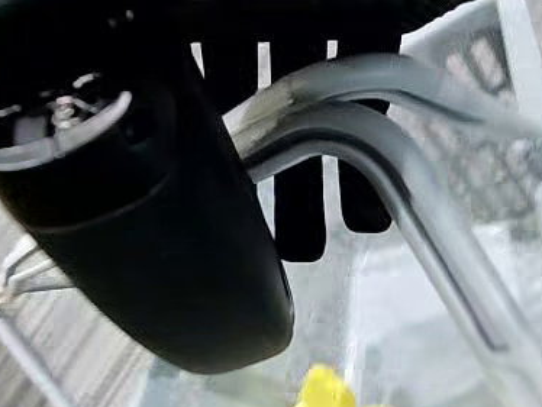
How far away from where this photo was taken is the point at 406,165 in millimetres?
95

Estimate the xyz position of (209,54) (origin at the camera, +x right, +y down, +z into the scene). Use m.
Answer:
(-0.014, -0.034, 0.098)

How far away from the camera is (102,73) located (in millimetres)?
59

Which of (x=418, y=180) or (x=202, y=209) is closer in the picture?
(x=202, y=209)

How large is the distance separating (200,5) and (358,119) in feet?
0.149

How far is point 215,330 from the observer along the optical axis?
0.081m

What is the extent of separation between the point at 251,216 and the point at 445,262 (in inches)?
2.11

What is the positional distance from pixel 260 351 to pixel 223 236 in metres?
0.031

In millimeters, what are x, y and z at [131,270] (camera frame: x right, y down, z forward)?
(-22, 10, 68)

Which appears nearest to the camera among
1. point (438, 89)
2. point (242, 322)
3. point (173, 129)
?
point (173, 129)

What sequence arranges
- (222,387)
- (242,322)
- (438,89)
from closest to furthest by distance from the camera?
(242,322) < (438,89) < (222,387)

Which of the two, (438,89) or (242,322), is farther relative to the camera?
(438,89)

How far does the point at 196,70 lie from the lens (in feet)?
0.210

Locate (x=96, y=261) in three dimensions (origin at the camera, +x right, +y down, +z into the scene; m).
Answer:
(-0.026, 0.009, 0.066)

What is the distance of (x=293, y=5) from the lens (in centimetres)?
6.0

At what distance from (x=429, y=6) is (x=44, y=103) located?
2.29 inches

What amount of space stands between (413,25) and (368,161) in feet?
0.097

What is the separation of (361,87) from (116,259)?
6.1 centimetres

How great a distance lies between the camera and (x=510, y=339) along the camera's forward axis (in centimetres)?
13.0

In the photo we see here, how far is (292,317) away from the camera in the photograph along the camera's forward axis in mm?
94

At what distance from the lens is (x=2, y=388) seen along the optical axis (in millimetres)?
1094

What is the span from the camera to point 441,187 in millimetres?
99
